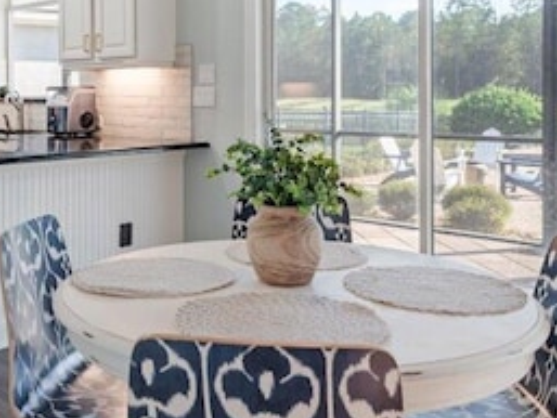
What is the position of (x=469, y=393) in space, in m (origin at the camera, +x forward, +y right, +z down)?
(1.42, 0.33, 0.32)

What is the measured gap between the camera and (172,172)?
159 inches

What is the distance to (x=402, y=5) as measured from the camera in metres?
3.30

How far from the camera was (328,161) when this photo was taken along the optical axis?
1.77m

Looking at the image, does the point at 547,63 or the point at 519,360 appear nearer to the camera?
the point at 519,360

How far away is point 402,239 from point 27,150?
6.01 feet

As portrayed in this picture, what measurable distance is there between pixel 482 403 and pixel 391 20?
6.37 feet

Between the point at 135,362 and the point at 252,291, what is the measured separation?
719mm

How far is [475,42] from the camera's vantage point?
123 inches

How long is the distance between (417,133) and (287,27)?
90cm

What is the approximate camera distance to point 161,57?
392 cm

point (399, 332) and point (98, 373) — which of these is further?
point (98, 373)

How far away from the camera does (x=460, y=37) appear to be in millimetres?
3159

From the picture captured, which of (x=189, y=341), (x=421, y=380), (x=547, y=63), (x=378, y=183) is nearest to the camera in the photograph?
(x=189, y=341)

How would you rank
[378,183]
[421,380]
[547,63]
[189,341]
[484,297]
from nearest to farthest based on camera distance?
[189,341] → [421,380] → [484,297] → [547,63] → [378,183]

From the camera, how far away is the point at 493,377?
1.43 metres

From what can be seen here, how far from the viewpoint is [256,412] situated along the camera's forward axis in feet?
3.44

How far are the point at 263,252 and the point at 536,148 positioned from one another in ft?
5.57

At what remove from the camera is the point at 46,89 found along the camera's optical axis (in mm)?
5002

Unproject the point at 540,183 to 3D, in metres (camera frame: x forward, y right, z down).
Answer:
(3.06, 1.03, -0.12)

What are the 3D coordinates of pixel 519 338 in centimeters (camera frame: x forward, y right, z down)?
(150, 45, 24)

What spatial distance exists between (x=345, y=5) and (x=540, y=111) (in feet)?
3.40

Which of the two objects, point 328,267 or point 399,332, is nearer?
point 399,332
